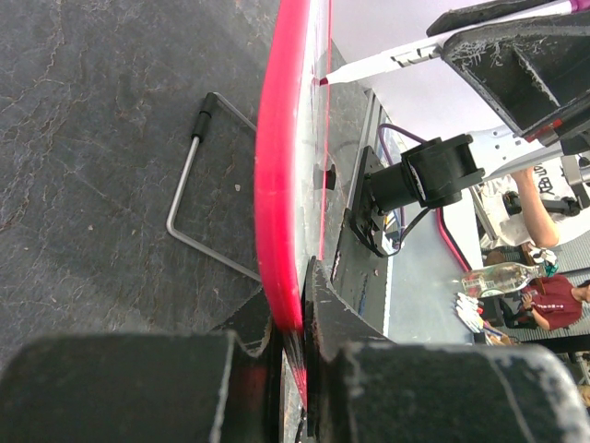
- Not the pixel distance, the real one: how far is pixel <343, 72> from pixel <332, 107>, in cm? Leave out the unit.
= 39.6
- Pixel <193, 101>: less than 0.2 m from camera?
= nope
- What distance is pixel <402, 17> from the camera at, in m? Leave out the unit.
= 0.638
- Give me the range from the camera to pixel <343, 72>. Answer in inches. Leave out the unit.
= 7.0
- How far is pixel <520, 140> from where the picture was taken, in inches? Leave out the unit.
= 18.3
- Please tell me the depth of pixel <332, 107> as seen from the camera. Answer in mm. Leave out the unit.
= 559
